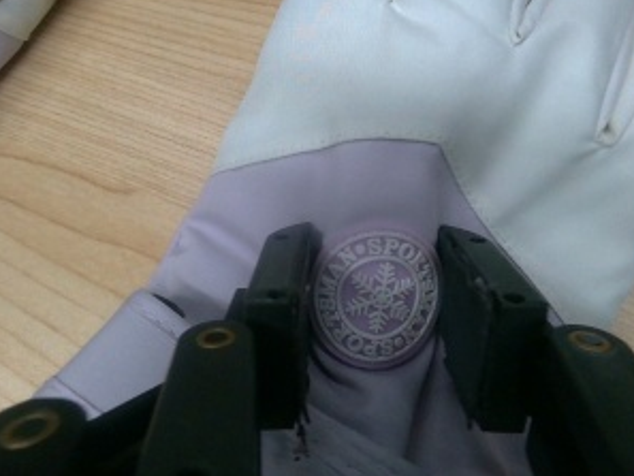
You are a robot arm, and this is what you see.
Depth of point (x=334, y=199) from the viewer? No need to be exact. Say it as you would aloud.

one hundred eight millimetres

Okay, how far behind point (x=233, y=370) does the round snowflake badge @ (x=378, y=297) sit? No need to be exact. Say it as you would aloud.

thirty millimetres

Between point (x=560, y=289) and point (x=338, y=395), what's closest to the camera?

point (x=338, y=395)

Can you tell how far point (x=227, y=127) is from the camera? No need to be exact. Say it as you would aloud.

one hundred forty-three millimetres

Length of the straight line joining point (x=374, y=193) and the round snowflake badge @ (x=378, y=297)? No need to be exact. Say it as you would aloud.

twenty-four millimetres

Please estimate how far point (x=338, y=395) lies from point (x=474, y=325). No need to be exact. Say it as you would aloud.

thirty millimetres

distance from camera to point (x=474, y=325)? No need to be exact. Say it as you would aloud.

seventy-six millimetres

